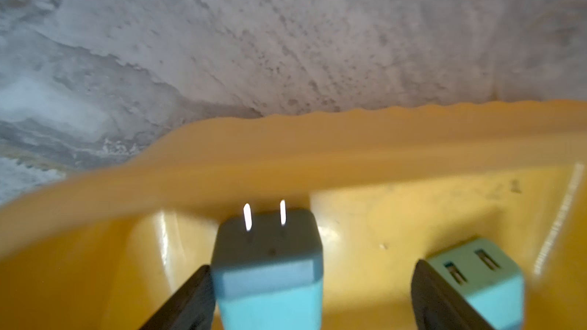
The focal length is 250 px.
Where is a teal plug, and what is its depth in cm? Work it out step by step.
Pixel: (268, 284)
Endpoints: (212, 280), (323, 276)
Size in pixels = sqrt((323 - 212)^2 + (280 - 276)^2) = 111 px
Physical size ≈ 3.9 cm
Depth = focal length * physical size / size in pixels = 250 * 3.9 / 111 = 8.8 cm
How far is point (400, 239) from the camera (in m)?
0.13
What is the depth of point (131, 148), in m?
0.09
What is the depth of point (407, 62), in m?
0.10
